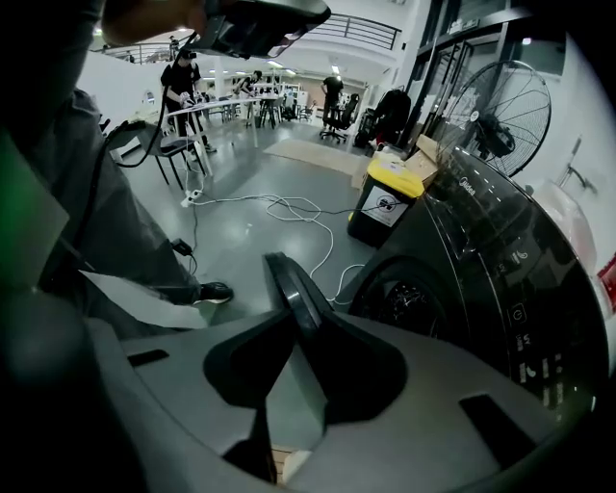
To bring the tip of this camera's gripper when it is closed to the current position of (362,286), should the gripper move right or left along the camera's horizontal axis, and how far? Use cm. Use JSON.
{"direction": "right", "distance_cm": 20.4}

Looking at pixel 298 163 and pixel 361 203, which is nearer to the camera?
pixel 361 203

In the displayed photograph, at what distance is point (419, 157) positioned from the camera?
1090 millimetres

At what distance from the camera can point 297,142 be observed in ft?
8.420

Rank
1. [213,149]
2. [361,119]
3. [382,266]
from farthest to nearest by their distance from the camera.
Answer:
[361,119], [213,149], [382,266]

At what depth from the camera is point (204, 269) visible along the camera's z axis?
0.842m

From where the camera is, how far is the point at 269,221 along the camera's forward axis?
3.818 feet

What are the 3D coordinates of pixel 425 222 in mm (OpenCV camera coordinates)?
(240, -41, 249)

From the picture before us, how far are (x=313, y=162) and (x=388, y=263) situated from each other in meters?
2.051

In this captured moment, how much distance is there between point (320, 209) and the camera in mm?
1348

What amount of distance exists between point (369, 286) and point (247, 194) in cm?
134.4

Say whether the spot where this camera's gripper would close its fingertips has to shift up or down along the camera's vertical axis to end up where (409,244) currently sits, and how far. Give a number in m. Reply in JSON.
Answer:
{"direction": "up", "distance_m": 0.051}

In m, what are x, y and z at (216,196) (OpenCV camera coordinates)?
(-0.902, -0.456, 1.268)

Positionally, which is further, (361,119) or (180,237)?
(361,119)

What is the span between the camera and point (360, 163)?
2267 millimetres

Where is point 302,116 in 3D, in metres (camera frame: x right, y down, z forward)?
(-0.199, -4.893, 4.633)

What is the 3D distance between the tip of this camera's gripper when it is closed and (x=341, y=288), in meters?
0.864

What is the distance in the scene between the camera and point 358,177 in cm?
186.2

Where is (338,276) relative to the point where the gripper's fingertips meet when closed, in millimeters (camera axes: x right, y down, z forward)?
(211, 173, 849)

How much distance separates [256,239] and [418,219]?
98.6cm

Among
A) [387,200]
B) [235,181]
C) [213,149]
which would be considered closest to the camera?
[387,200]

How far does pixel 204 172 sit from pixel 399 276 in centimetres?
212.9

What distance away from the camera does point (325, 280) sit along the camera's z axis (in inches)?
36.52

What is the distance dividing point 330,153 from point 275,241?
215.7cm

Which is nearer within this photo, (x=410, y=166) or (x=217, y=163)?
(x=410, y=166)

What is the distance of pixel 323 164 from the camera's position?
79.16 inches

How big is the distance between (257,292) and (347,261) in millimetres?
650
